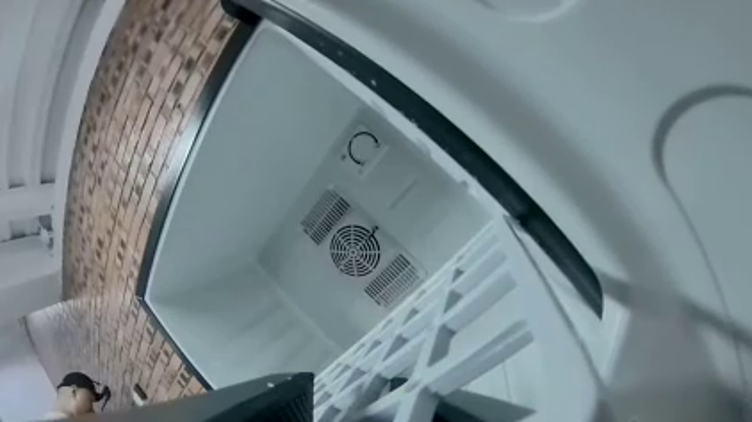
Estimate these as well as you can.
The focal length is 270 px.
> Am I right that the round fan grille at 355,248 is wider than 3.2 centimetres?
yes
> How far does the camera sit from the round fan grille at 355,248?
Depth: 40.3 centimetres.
